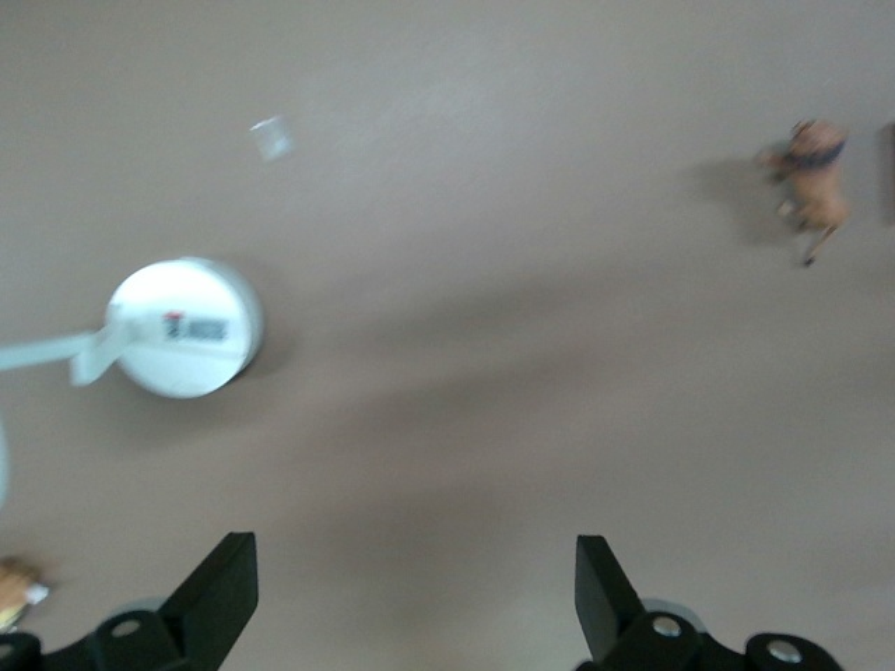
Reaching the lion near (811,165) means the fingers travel two hundred ninety-six millimetres right, one hundred seventy-eight millimetres up and two hundred eighty millimetres forward.
